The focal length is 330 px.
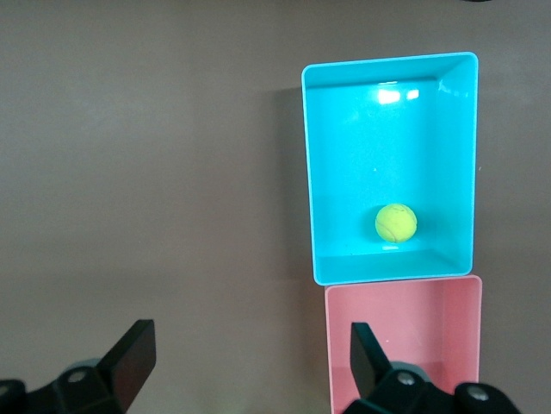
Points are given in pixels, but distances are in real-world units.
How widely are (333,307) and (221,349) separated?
230 millimetres

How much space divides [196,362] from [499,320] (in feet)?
1.90

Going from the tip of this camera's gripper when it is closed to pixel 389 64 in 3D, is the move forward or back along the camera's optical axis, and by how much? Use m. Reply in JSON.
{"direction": "forward", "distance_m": 0.296}

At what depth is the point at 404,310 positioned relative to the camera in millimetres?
616

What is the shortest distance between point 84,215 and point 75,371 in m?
0.56

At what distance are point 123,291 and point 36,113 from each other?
34.5 centimetres

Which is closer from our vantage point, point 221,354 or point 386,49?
point 386,49

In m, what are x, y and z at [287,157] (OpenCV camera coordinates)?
(0.018, -0.087, 0.571)

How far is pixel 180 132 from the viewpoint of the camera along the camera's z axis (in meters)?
0.57

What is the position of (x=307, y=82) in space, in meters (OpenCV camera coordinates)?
(0.047, -0.196, 0.517)

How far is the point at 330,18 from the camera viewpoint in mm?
531

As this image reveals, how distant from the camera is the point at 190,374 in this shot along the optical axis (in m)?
0.65

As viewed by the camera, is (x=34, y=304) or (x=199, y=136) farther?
(x=34, y=304)

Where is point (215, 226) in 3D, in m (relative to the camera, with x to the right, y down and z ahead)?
(-0.110, 0.032, 0.594)

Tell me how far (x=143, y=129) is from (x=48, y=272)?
12.82 inches

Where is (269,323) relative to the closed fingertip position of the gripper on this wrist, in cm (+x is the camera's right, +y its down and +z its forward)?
(-0.5, 15.7, 46.3)

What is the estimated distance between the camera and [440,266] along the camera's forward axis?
539 mm

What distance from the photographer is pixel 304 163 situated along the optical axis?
573mm

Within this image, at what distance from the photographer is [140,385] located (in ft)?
0.44

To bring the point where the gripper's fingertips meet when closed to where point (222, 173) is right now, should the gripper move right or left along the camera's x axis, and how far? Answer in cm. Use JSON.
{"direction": "left", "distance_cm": 8.5}

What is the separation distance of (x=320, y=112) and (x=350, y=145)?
0.247 ft

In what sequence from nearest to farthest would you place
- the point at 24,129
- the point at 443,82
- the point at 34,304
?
1. the point at 443,82
2. the point at 24,129
3. the point at 34,304

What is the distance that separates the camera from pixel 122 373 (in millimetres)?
119

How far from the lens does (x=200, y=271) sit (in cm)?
61.0

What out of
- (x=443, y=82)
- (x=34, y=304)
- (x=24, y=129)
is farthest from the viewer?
(x=34, y=304)

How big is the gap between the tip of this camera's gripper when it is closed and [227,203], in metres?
0.44

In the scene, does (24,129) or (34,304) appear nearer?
(24,129)
